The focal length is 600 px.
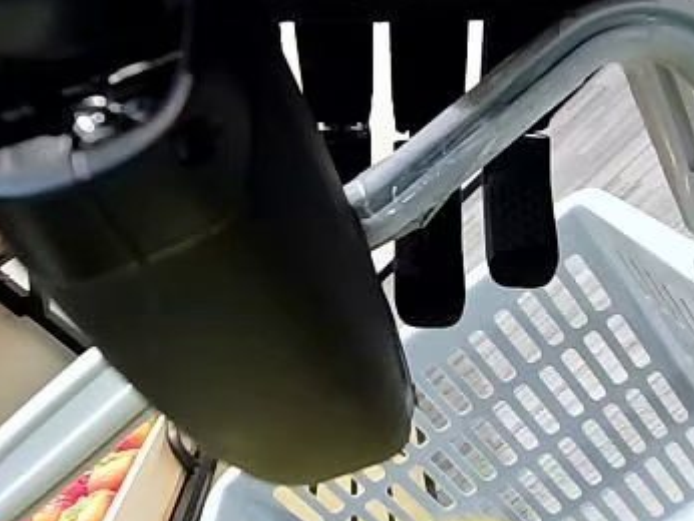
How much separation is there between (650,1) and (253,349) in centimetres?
7.8

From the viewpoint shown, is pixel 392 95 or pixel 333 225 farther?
pixel 392 95

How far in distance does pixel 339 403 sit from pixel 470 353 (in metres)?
0.237

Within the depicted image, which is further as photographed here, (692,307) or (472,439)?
(472,439)

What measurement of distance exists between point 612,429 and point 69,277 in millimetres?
312

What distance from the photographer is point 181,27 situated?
53mm

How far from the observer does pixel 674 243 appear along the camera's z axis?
240 mm

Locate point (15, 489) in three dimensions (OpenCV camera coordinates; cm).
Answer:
(-5.3, 3.6, 10.4)

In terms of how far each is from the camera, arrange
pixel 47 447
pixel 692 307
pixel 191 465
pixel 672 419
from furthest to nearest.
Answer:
pixel 191 465 → pixel 672 419 → pixel 692 307 → pixel 47 447

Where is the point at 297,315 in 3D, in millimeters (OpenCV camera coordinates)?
(-5, 6, 64)

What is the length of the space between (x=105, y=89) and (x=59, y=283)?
1.8 cm

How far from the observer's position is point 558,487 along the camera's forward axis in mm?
324

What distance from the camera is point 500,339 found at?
30.1 centimetres

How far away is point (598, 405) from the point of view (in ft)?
1.008

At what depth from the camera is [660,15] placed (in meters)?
0.088

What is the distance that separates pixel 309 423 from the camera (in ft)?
0.252

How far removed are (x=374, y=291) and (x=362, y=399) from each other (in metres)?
0.015

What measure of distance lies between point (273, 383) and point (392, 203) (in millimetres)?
37

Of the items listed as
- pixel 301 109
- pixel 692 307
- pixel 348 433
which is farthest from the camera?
pixel 692 307

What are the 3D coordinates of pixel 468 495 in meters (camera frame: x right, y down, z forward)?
(0.063, 0.121, 0.323)

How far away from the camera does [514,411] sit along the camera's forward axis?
310 mm

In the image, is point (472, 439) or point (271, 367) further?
point (472, 439)

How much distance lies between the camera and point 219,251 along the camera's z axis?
5.6 cm
